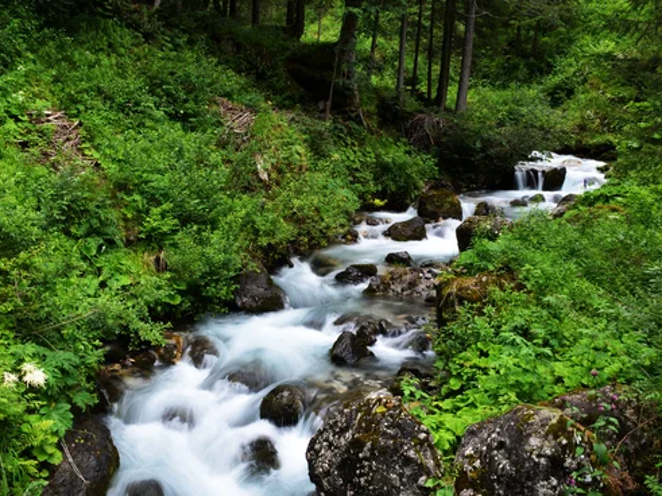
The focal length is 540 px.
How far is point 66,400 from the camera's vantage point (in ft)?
18.8

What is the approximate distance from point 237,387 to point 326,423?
2697 millimetres

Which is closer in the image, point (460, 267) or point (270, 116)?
point (460, 267)

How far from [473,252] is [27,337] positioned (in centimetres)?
644

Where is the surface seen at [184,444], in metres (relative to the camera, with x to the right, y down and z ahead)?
(-1.83, 2.45, 6.73)

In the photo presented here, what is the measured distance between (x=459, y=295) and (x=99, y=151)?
22.6 ft

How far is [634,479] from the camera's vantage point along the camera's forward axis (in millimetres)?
4114

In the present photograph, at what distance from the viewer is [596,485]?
4017 mm

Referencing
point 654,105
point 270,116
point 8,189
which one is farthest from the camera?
point 270,116

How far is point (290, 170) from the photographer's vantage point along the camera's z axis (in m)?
13.4

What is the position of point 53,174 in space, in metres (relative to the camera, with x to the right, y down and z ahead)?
(-4.36, -1.15, 8.47)

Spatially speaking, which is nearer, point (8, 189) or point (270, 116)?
point (8, 189)

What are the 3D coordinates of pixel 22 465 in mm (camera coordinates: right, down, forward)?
(-2804, 1978, 4898)

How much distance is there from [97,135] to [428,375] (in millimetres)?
7419

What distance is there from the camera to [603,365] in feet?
17.0

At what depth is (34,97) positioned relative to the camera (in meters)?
10.1

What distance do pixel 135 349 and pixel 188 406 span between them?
1305mm

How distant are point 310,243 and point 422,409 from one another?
7851mm

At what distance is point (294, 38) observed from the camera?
20299 mm

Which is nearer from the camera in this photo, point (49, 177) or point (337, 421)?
point (337, 421)

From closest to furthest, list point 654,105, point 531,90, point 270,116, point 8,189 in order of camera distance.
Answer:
point 8,189 → point 654,105 → point 270,116 → point 531,90

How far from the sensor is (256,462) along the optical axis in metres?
6.38

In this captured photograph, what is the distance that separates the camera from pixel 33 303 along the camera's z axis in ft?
19.7
